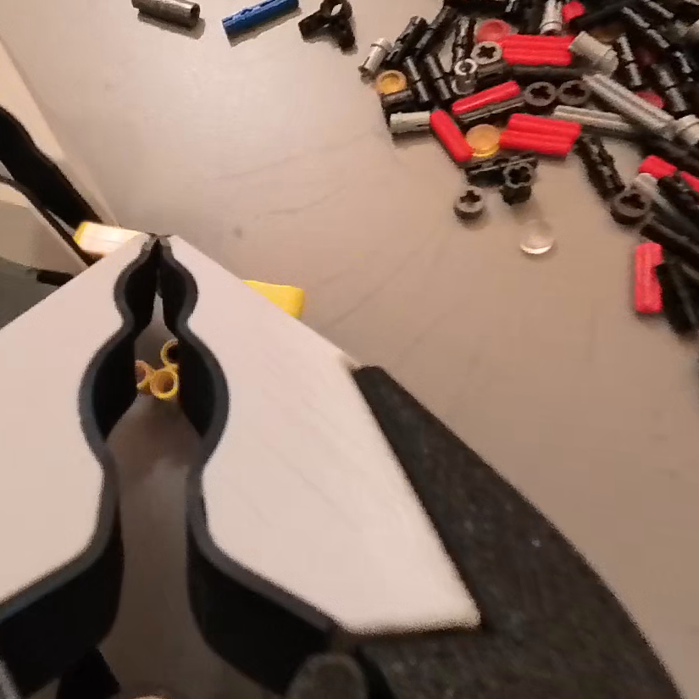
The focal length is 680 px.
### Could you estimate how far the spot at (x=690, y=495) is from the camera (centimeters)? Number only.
16.5

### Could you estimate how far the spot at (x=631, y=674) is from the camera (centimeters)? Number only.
7.1

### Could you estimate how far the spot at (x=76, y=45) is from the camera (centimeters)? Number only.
21.3

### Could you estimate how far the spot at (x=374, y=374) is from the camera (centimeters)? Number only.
10.1

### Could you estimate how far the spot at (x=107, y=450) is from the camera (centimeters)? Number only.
17.4

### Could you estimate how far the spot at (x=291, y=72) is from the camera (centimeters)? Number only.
20.2

